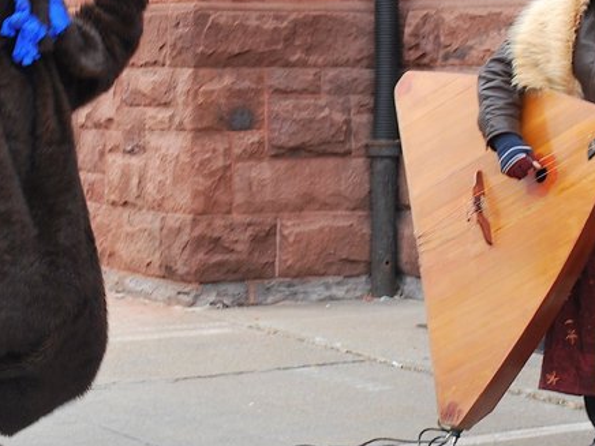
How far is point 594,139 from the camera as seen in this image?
17.6ft

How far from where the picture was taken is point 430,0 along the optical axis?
9641mm

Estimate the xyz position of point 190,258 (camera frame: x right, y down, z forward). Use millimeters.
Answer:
(-576, 191, 9428)

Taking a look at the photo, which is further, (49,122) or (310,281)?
(310,281)

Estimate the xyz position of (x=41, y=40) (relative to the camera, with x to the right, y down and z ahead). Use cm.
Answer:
(-76, -54, 521)

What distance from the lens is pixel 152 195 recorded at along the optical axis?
971 centimetres

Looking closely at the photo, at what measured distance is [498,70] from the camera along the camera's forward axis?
5.67m

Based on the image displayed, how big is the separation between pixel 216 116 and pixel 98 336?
162 inches

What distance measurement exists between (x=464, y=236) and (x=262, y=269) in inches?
154

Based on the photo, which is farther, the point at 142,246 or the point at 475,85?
the point at 142,246

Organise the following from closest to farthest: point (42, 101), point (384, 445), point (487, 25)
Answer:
point (42, 101) < point (384, 445) < point (487, 25)

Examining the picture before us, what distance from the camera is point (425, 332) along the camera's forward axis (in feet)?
28.2

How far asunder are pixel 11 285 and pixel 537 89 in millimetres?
1776

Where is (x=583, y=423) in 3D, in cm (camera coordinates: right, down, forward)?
(108, 76, 659)

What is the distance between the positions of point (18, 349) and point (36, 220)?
389mm

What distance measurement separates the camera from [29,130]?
5215mm

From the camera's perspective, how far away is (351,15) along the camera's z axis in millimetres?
9727

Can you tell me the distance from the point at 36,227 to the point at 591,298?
181 centimetres

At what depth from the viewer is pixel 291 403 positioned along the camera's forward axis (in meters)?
7.04

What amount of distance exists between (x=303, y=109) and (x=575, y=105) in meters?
4.22

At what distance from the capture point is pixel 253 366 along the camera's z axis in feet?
25.8

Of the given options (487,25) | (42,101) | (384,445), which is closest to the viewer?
(42,101)

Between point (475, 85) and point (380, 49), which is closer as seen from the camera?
point (475, 85)
